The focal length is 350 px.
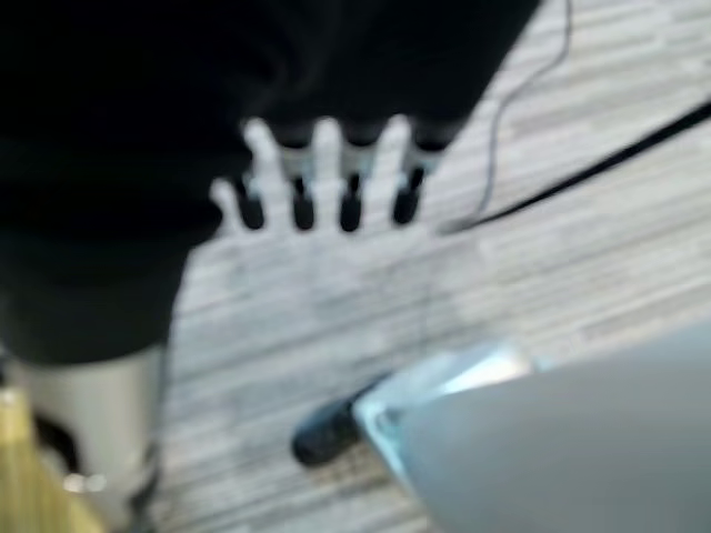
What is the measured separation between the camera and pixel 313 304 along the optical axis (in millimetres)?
574

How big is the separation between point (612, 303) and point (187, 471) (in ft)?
2.345

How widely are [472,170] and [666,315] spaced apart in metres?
0.393

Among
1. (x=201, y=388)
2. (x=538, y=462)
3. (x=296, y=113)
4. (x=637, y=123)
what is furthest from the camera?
(x=637, y=123)

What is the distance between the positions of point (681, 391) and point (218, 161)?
135 millimetres

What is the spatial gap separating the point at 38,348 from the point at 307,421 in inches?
18.76

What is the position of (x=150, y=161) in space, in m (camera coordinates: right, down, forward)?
(-0.033, -0.021, 0.061)

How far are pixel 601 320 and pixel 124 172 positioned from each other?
690mm

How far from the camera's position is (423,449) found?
200 millimetres

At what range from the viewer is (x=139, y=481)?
0.388ft

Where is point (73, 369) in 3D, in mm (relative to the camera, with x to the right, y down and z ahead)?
(-61, 20, 81)

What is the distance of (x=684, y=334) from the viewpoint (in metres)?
0.113

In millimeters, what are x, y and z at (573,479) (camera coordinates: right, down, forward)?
(74, 62, 112)

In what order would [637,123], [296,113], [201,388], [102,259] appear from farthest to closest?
[637,123] → [201,388] → [296,113] → [102,259]

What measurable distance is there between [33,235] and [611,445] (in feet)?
0.523

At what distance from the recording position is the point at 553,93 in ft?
2.274

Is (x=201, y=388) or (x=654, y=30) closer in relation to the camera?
(x=201, y=388)

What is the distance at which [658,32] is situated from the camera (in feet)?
2.373

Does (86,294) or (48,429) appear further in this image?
(48,429)

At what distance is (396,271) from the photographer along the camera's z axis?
0.590 m

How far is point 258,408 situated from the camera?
534 mm

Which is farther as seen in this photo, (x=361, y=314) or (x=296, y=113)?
(x=361, y=314)

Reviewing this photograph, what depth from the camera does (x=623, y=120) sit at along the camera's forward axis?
2.207ft
